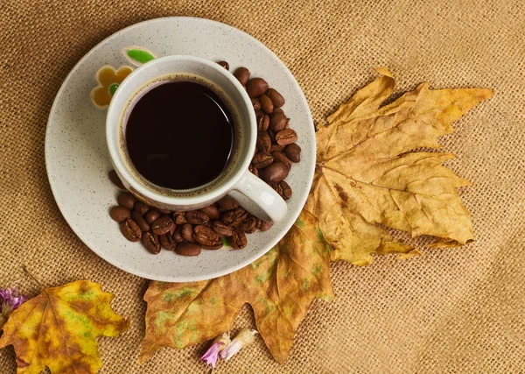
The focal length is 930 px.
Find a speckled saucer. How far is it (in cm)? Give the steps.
Location: (93, 157)
Edge pixels: (72, 225), (271, 52)
Size in pixels = √((271 − 72)² + (225 − 52)²) = 264 px
Actual size ≈ 14.8 cm
Distance = focal length × actual size ÷ size in pixels = 930 × 14.8 ÷ 264 = 52.1 cm
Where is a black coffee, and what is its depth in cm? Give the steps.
Location: (179, 135)
Edge pixels: (163, 186), (197, 82)
Size in pixels = √((197 − 163)² + (186 − 82)²) = 109 px
Actual size ≈ 5.8 cm
Distance = focal length × actual size ÷ size in pixels = 930 × 5.8 ÷ 109 = 49.5 cm
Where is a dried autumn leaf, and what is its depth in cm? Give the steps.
Location: (389, 172)
Edge pixels: (349, 261), (428, 84)
Size in pixels = √((428 − 349)² + (261 − 84)²) = 194 px
Actual size ≈ 11.5 cm
Distance = focal length × actual size ÷ size in pixels = 930 × 11.5 ÷ 194 = 55.1 cm
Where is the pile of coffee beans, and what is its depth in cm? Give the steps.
Location: (227, 208)
Edge pixels: (150, 250), (288, 124)
Size in pixels = √((288 − 150)² + (250 − 124)²) = 187 px
Actual size ≈ 10.5 cm
Distance = focal length × actual size ÷ size in pixels = 930 × 10.5 ÷ 187 = 52.2 cm
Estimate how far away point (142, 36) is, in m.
0.52
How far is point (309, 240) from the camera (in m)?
0.55
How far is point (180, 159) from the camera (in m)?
0.49
